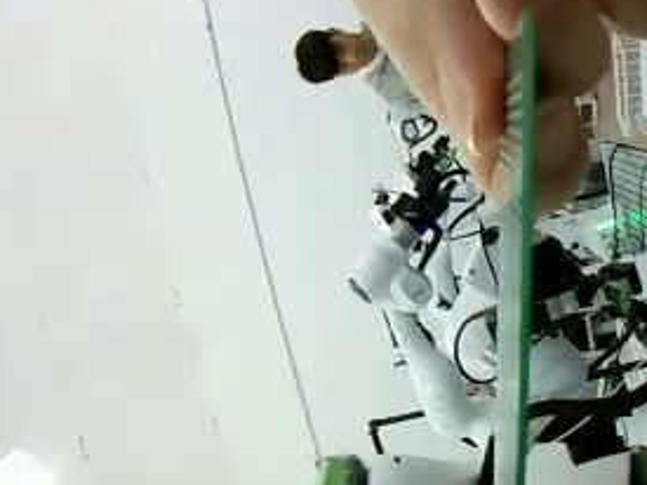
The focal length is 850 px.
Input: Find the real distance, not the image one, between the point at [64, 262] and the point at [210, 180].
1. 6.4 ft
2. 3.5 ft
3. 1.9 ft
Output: 2
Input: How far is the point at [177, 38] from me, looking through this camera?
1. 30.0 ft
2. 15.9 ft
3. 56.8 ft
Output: 2
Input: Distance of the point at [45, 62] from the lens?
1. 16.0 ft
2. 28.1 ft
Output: 1
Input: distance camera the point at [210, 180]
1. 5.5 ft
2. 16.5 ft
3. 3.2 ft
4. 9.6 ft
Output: 2
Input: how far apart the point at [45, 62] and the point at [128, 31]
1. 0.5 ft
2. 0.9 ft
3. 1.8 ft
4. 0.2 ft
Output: 3
